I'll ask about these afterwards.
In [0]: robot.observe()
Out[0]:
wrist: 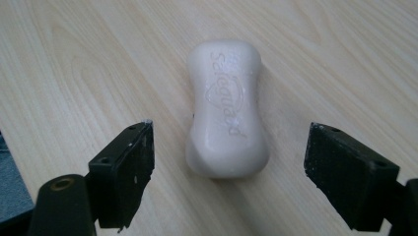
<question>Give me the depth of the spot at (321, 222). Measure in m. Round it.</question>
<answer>It's roughly 0.14 m from the lens.</answer>
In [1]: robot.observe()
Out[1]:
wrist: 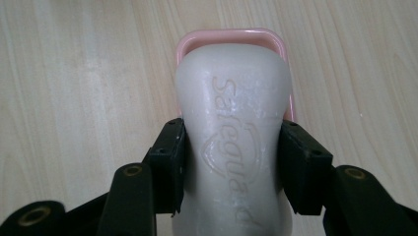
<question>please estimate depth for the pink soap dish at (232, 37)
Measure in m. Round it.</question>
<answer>Roughly 0.16 m from the viewpoint.</answer>
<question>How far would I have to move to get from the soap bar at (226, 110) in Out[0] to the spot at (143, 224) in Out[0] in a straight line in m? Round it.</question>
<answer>It comes to 0.09 m.</answer>
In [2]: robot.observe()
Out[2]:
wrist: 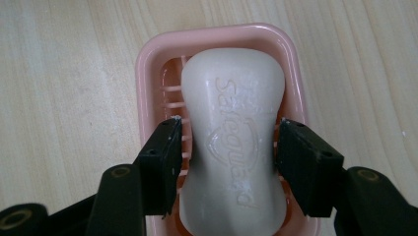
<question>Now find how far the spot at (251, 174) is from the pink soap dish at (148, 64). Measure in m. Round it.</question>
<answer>About 0.07 m apart.</answer>
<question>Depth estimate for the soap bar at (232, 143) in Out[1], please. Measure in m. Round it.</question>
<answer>It's about 0.07 m away.</answer>
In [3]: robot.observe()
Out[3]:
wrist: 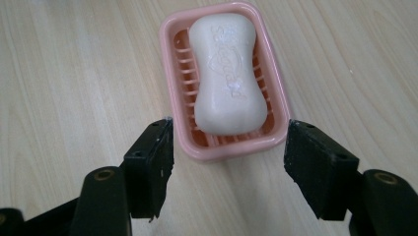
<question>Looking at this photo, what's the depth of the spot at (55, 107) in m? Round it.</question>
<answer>About 0.19 m.</answer>
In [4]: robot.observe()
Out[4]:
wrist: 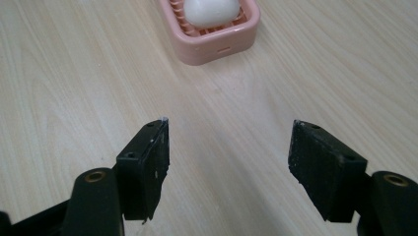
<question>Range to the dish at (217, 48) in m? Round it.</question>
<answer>Close to 0.20 m.</answer>
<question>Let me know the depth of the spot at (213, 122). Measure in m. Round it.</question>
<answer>Depth: 0.20 m.</answer>
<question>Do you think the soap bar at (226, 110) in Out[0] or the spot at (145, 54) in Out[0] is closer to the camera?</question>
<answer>The soap bar at (226, 110) in Out[0], I think.</answer>
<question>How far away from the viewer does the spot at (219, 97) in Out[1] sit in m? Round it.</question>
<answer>Its depth is about 0.07 m.</answer>
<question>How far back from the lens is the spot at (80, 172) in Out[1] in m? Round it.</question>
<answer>Depth: 0.17 m.</answer>
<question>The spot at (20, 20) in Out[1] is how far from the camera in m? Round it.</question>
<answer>Roughly 0.19 m.</answer>
